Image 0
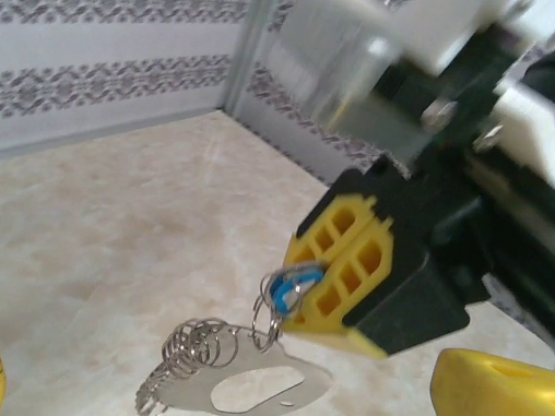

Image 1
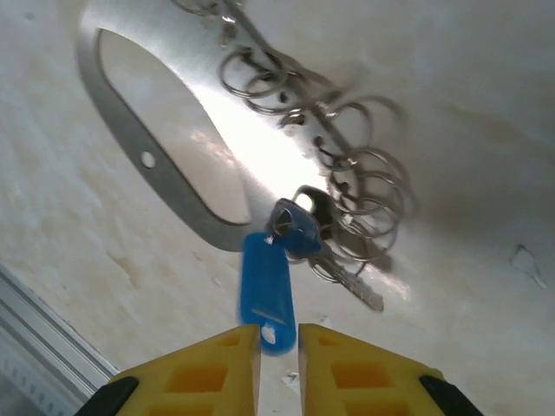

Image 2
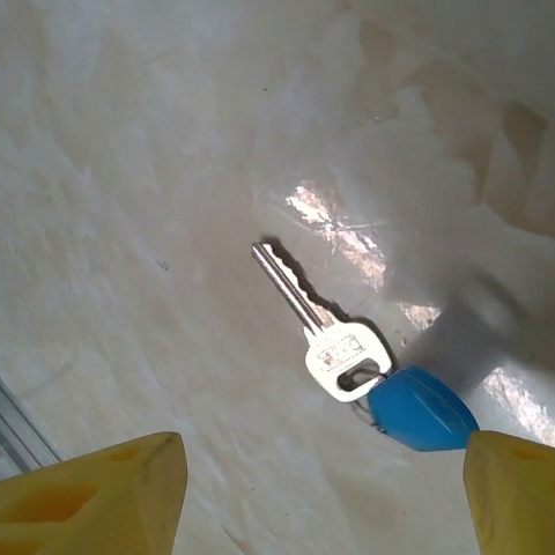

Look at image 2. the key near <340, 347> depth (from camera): 5.2 inches
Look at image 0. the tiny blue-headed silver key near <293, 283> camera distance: 6.3 inches
